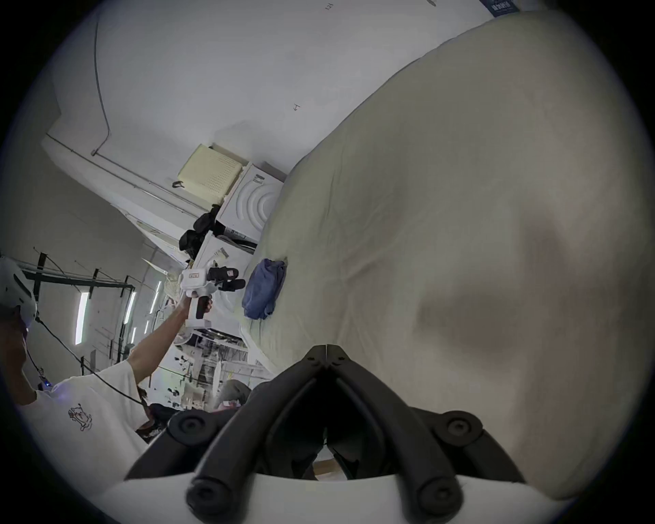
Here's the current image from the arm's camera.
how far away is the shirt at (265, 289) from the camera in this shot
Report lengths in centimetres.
Maybe 49.1 cm.

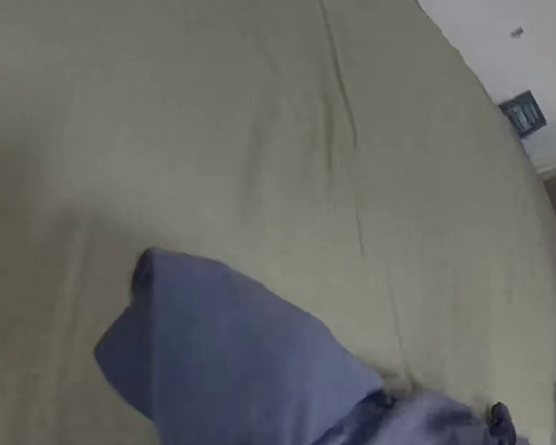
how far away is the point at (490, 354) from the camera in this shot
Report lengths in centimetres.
Maybe 49.3 cm.

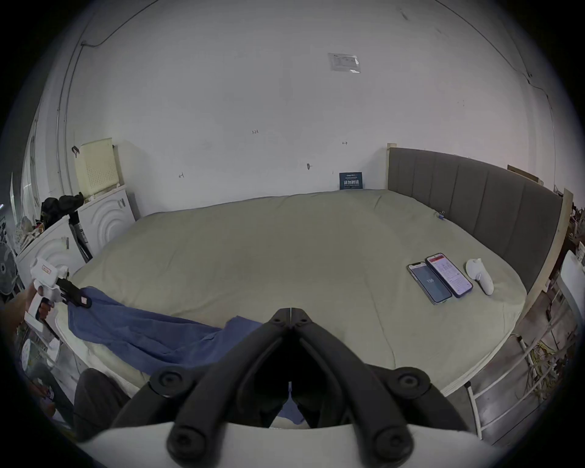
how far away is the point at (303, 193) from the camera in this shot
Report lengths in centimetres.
Maybe 122.9 cm.

